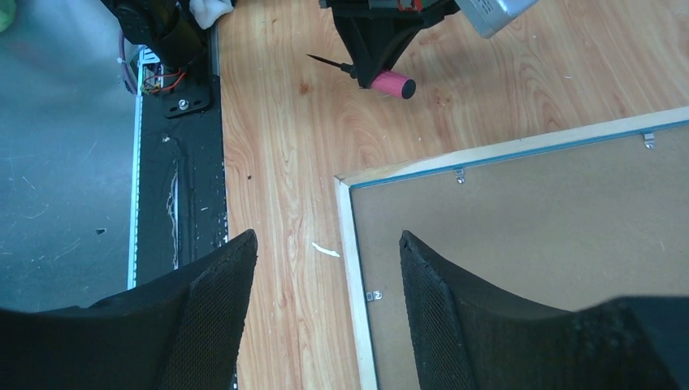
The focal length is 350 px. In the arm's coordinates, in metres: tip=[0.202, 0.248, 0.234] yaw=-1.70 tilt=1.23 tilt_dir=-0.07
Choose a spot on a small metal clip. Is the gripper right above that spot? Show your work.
Small metal clip: at (374, 296)
Spot straight below the gripper: (369, 286)
Gap right in the image ~ 0.004 m
Gap up in the image ~ -0.009 m
Image right, in the arm's axes = (cos(yaw), sin(yaw)) = (cos(-1.70), sin(-1.70)) = (-0.129, -0.992)
Image up, in the arm's axes = (-sin(yaw), cos(yaw)) = (0.992, -0.129)
Move = gap right * image right + gap up * image up = 0.004 * (-0.129, -0.992) + (-0.009) * (0.992, -0.129) = (-0.009, -0.003) m
Goal = tip + move = (0.202, 0.248) + (-0.009, -0.003) = (0.193, 0.245) m
Distance to move = sqrt((-0.009)**2 + (-0.003)**2) = 0.009 m
Lined up (within 0.02 m)? 0.009 < 0.02, so yes
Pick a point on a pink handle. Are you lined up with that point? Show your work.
Pink handle: at (393, 83)
Spot straight below the gripper: (369, 286)
Gap right in the image ~ 0.034 m
Gap up in the image ~ 0.176 m
Image right, in the arm's axes = (cos(yaw), sin(yaw)) = (cos(-1.70), sin(-1.70)) = (-0.129, -0.992)
Image up, in the arm's axes = (-sin(yaw), cos(yaw)) = (0.992, -0.129)
Move = gap right * image right + gap up * image up = 0.034 * (-0.129, -0.992) + 0.176 * (0.992, -0.129) = (0.170, -0.056) m
Goal = tip + move = (0.202, 0.248) + (0.170, -0.056) = (0.372, 0.192) m
Distance to move = sqrt(0.170**2 + (-0.056)**2) = 0.179 m
Lined up (within 0.02 m)? 0.179 >= 0.02, so no
